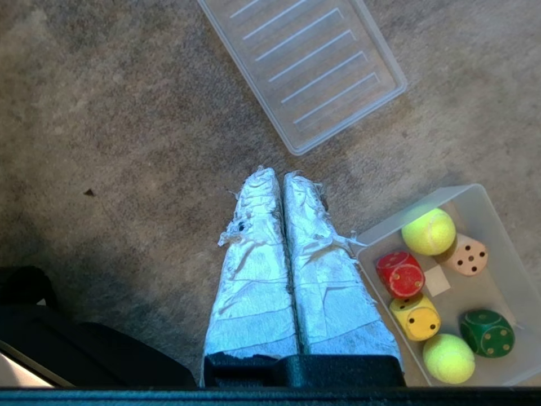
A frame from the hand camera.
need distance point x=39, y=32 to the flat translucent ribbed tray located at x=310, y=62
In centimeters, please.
37.9 cm.
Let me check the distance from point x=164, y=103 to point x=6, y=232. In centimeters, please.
30.4 cm.
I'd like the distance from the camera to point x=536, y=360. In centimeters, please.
52.2 cm.
